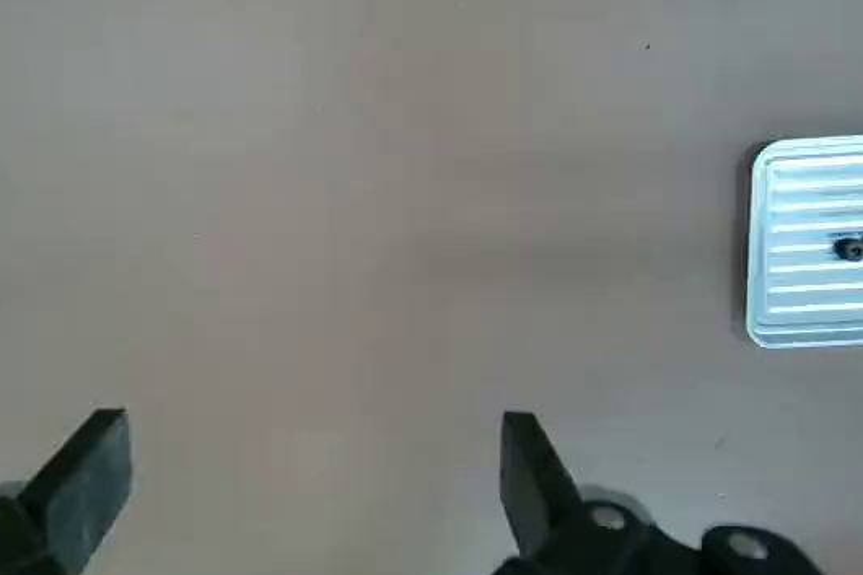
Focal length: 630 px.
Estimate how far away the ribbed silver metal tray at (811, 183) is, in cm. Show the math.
Physical span ~ 19.7 cm
Opposite edges: (808, 139), (808, 346)
Apparent span = 346 - 139 = 207 px
Depth = focal length * physical span / apparent span = 630 * 19.7 / 207 = 60.0 cm
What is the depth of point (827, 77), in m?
0.567
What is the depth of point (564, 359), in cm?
61.9
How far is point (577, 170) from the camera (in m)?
0.588
